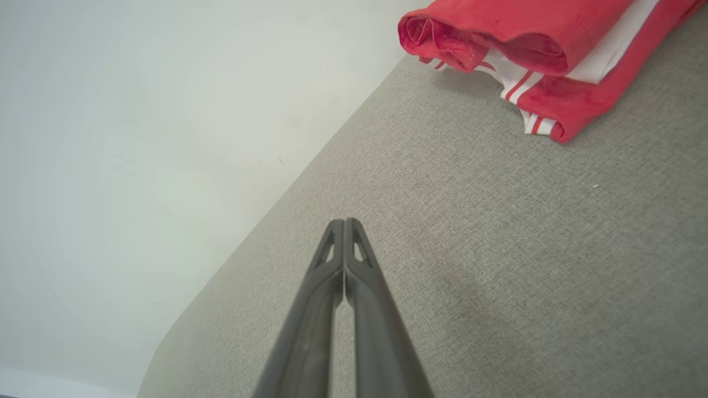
The z-distance from the camera to pixel <478, 20> is 16cm.
The range from the camera to pixel <490, 168> is 18cm.
The distance between the camera and pixel <249, 371> comes out to 26cm.
Measured point to point, pixel <490, 168> and pixel <476, 124> are 5cm apart.
A string stretched from pixel <478, 20> to pixel <76, 310> would measure 108cm.
Between pixel <56, 300> and pixel <476, 124>, the more distant from the lens is pixel <56, 300>.
The range from the camera to pixel <441, 265> is 17cm.
The segment joining pixel <249, 371> and pixel <56, 300> has a length of 82cm.
